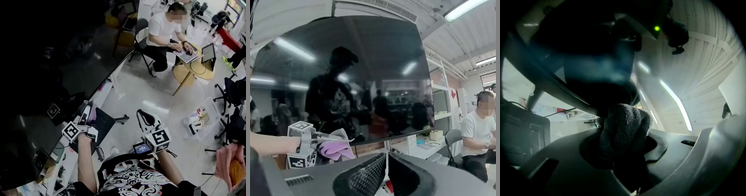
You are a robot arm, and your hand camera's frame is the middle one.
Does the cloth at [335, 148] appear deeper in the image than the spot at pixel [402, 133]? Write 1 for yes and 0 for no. 0
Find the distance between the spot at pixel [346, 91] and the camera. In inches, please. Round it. about 13 in
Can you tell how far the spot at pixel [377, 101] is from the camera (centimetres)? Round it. about 33 cm
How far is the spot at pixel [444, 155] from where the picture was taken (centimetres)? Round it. about 95 cm
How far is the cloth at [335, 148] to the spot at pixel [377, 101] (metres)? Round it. about 0.23 m
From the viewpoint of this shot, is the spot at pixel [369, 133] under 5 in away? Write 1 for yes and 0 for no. 0
